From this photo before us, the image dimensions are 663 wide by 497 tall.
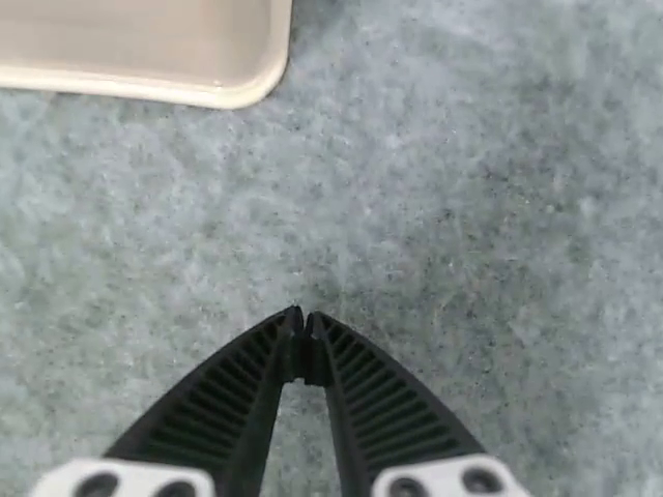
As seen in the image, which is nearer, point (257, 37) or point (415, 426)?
point (415, 426)

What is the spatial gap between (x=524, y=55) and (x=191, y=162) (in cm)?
11.0

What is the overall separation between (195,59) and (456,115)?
0.082 metres

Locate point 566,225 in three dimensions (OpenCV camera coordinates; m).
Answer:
(0.070, -0.008, 0.147)

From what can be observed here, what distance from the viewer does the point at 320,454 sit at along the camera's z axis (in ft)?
0.438

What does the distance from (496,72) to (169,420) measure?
0.135 metres

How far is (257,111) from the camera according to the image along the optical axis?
0.142 meters

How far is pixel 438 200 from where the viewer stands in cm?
14.4

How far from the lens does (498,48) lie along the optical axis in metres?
0.150

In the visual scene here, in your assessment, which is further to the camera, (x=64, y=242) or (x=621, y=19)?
(x=621, y=19)

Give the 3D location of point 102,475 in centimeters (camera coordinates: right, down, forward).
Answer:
(-3.7, 3.5, 7.2)

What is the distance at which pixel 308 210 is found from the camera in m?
0.141

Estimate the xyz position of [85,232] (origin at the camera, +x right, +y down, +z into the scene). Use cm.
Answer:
(-7.3, -0.5, 13.4)

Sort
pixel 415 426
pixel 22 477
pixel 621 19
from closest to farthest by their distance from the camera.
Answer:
pixel 415 426 < pixel 22 477 < pixel 621 19

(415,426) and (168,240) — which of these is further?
(168,240)

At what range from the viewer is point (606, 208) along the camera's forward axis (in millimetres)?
148

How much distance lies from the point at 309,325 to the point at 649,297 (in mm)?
107

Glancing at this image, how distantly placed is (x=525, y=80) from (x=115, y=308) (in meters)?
0.143

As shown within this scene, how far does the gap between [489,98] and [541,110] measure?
0.056 feet

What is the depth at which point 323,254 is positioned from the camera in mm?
140

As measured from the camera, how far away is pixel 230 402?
0.309 ft

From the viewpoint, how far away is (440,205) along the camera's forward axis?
14.4 centimetres

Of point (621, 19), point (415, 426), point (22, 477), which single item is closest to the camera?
point (415, 426)
